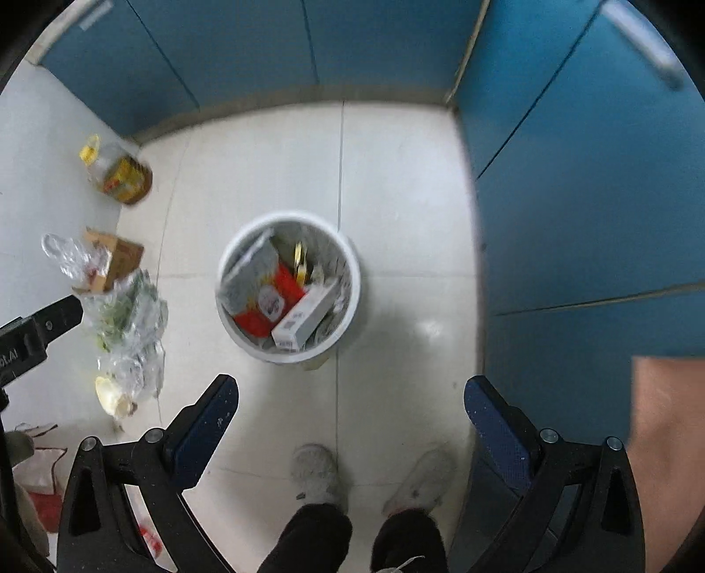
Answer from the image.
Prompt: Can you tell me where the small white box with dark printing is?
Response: Inside the bin

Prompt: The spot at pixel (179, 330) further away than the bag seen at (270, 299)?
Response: Yes.

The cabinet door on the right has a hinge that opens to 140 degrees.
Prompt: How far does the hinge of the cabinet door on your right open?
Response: 140 degrees

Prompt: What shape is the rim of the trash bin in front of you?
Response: Round

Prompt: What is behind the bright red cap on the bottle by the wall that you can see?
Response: The cap on the bottle by the wall is yellow, not red.

